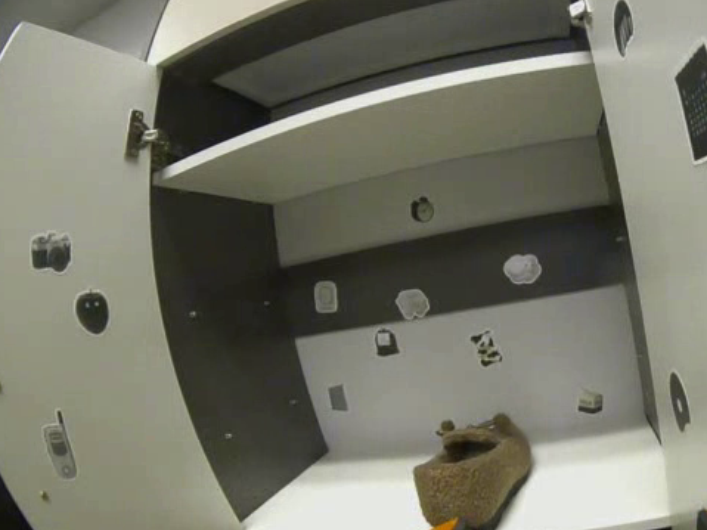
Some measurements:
What is the distance between the camera and the spot at [567, 421]? Roughly is fine. Spell it out.
Twenty-four inches
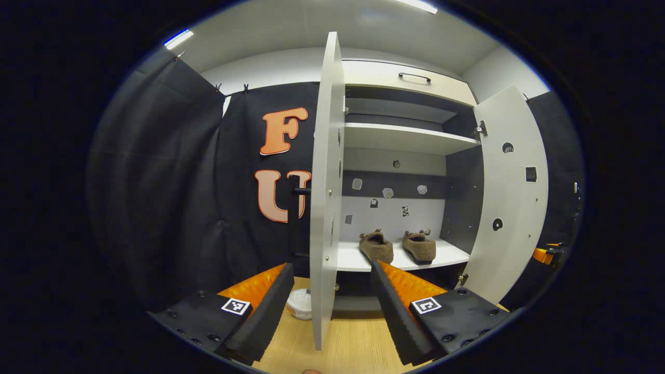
What is the distance between the camera and the spot at [270, 176]? Roughly is fine. Spell it out.
Thirty-two inches
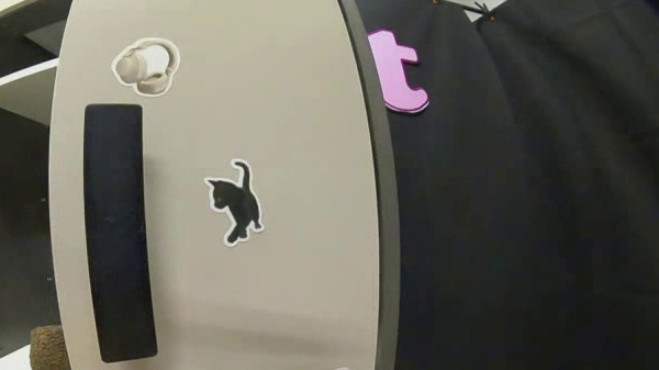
What is the distance between the camera and the spot at [42, 288]? Roughly is fine. Spell it out.
Eighteen inches
